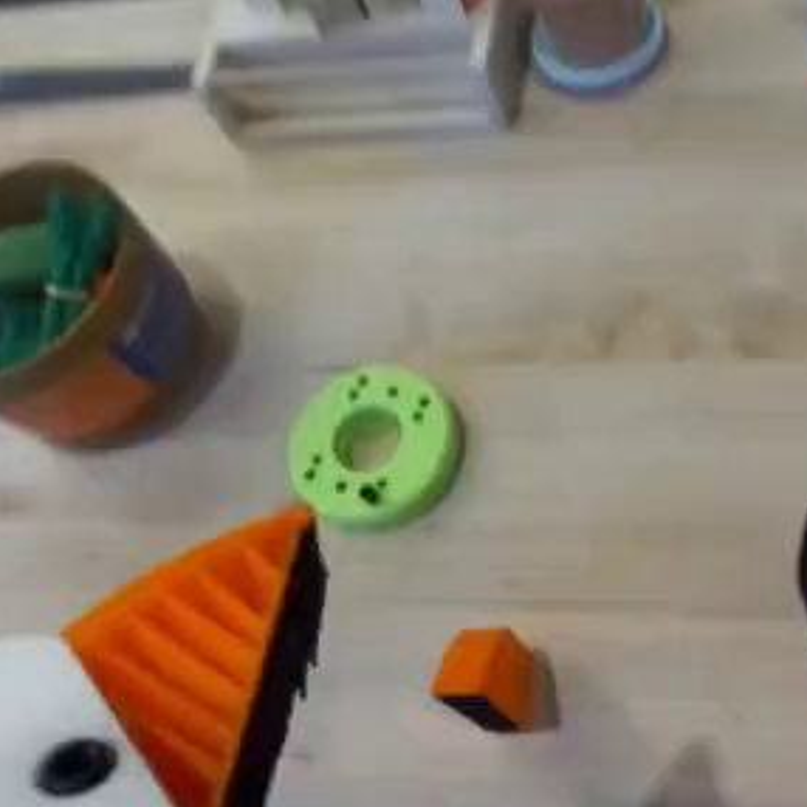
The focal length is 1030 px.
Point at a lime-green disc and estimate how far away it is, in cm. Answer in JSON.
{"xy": [373, 435], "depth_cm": 54.4}
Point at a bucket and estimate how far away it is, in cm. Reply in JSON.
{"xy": [97, 382], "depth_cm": 52.4}
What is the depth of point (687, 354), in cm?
52.7
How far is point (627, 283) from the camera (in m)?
0.55
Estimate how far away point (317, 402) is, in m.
0.54
